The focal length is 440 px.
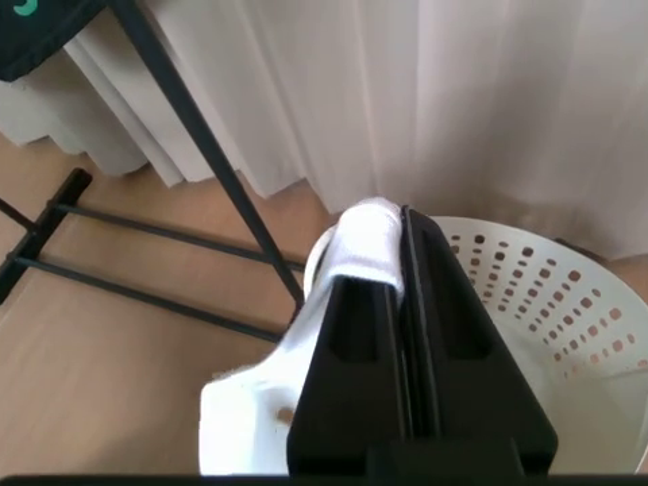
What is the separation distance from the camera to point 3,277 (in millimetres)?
1115

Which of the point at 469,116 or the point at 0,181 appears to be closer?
the point at 469,116

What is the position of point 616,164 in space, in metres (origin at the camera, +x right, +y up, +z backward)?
(0.440, 0.119, -0.621)

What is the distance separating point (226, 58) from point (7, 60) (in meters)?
0.318

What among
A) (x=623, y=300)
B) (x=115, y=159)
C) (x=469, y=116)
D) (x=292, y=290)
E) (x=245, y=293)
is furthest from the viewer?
(x=115, y=159)

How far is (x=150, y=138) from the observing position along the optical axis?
1.014 meters

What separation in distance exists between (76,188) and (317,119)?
2.608 feet

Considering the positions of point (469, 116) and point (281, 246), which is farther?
point (281, 246)

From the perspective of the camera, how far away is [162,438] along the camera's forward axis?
863mm

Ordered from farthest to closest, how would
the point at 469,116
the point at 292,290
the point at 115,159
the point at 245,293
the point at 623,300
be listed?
the point at 115,159
the point at 245,293
the point at 292,290
the point at 469,116
the point at 623,300

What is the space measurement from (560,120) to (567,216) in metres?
0.251

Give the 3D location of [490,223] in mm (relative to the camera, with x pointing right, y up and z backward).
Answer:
(239, 28, -608)

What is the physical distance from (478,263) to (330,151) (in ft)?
1.183

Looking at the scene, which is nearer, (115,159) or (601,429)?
(601,429)

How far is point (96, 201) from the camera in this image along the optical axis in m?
1.220

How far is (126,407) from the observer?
0.911 m

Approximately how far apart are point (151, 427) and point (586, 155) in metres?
0.914

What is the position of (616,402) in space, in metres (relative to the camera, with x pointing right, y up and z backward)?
(0.382, -0.210, -0.538)

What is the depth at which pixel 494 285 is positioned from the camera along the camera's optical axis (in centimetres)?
71.8

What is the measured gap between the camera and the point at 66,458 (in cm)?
87.7

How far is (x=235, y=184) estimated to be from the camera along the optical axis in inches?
22.50

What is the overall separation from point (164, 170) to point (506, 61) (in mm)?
833

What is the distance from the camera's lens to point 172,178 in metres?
1.133
